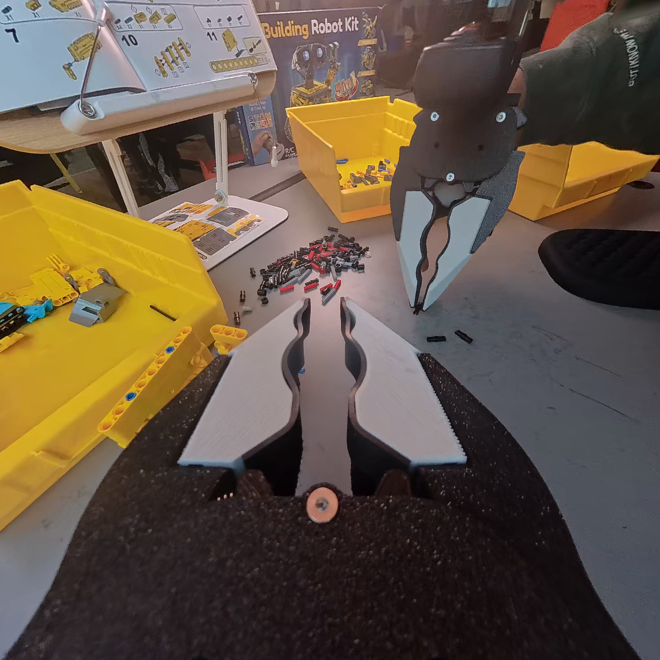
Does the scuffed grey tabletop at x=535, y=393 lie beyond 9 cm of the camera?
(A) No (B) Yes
(B) Yes
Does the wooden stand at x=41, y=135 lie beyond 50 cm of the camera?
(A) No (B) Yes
(A) No
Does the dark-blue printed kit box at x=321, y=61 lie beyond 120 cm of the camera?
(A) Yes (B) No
(B) No
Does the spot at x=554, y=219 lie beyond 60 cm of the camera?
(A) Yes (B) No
(B) No
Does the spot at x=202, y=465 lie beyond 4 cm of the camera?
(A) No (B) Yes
(B) Yes
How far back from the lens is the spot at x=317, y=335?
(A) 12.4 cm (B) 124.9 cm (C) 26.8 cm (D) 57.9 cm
(C) 26.8 cm
